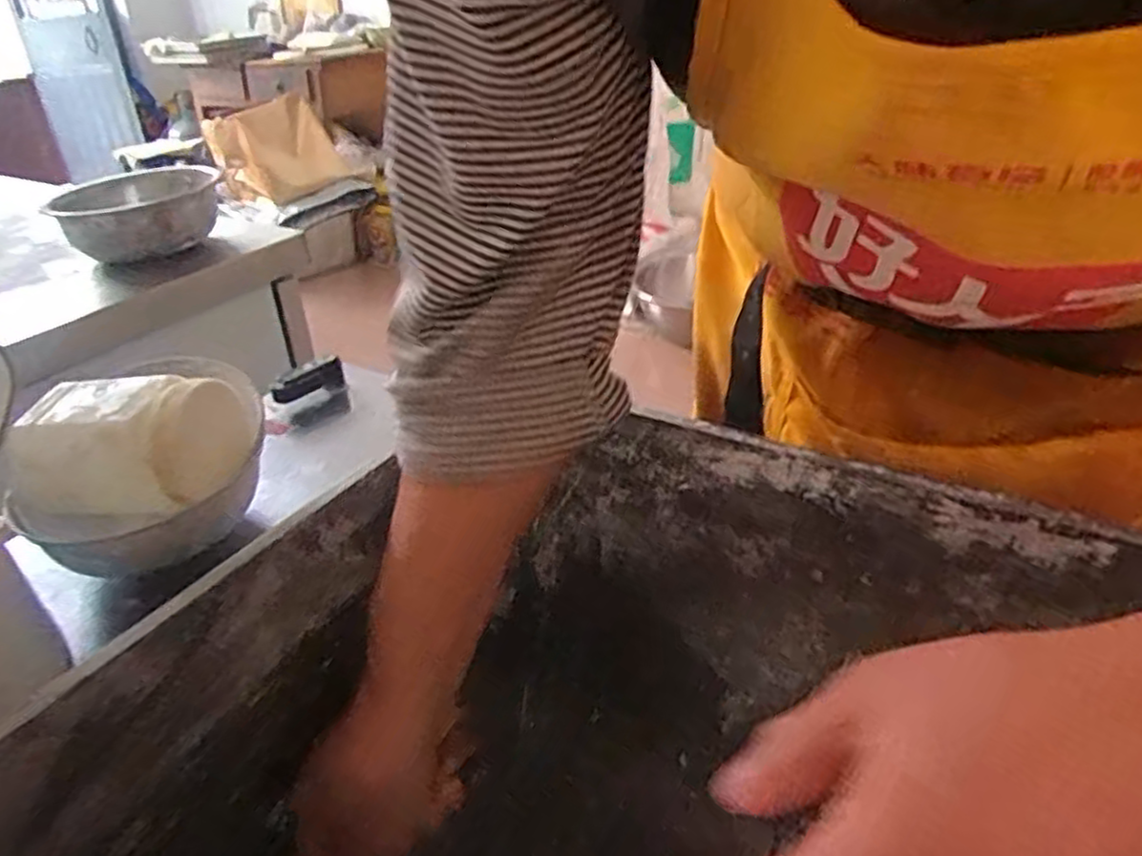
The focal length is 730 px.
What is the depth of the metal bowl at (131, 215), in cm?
90.3
